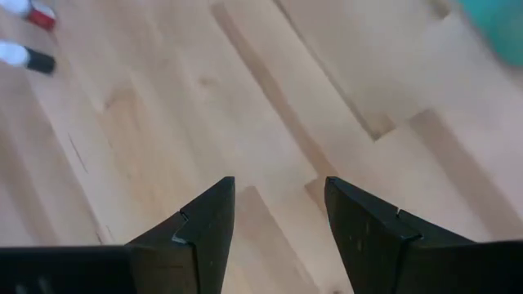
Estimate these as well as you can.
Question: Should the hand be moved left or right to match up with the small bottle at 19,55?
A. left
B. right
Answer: A.

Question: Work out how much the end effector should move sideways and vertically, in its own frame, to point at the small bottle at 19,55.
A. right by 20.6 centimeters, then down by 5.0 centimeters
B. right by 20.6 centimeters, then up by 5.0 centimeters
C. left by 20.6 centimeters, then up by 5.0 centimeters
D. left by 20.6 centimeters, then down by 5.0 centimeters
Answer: C.

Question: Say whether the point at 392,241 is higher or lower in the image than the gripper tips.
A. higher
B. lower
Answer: B.

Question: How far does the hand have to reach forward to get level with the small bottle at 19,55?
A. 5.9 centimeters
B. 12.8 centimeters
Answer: B.

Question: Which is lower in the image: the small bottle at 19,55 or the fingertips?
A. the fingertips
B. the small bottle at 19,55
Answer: A.

